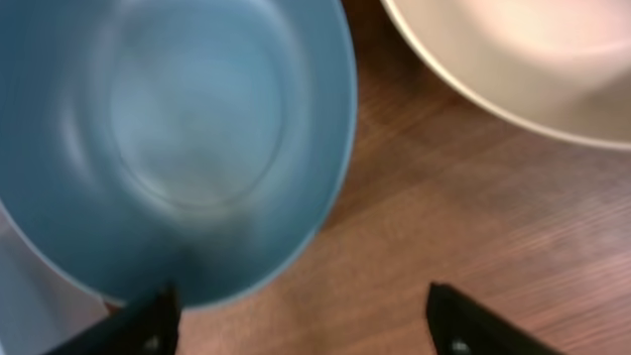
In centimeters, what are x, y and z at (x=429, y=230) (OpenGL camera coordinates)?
(6.1, -2.8, -17.5)

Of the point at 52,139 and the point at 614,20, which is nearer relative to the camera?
the point at 614,20

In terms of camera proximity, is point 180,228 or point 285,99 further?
point 180,228

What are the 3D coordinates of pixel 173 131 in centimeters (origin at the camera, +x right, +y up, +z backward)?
(-8.6, 2.8, -19.8)

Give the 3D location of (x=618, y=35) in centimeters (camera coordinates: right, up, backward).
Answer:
(13.7, 6.4, -14.8)

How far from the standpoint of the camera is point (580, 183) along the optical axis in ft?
0.52

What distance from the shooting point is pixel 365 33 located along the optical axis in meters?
0.17

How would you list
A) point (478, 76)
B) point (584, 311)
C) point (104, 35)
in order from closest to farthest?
point (478, 76)
point (584, 311)
point (104, 35)

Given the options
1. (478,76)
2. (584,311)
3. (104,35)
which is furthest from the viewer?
(104,35)

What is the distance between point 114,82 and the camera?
20.1 centimetres

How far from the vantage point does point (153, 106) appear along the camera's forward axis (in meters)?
0.20

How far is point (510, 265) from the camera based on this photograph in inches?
6.67

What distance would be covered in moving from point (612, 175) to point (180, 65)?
23.3 centimetres

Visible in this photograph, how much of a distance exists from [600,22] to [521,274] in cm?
12.4

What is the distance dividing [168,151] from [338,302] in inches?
5.39

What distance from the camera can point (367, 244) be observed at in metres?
0.18

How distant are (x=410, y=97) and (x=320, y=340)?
14.9cm

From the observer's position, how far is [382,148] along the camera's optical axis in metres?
0.17

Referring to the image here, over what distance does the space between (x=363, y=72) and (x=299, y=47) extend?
0.04 m

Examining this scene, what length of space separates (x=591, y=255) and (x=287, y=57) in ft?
0.60

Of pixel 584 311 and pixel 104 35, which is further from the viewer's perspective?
pixel 104 35

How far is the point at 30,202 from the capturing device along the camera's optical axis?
170mm

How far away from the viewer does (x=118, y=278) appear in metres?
0.17
